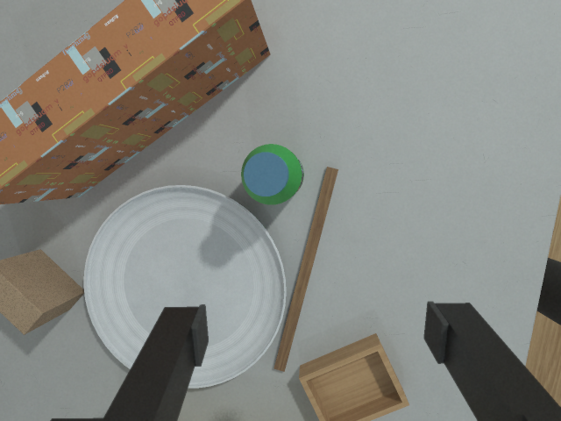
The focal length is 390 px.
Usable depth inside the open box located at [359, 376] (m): 0.020
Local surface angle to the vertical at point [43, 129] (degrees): 90
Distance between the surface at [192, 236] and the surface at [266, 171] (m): 0.153
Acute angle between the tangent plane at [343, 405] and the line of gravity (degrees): 90
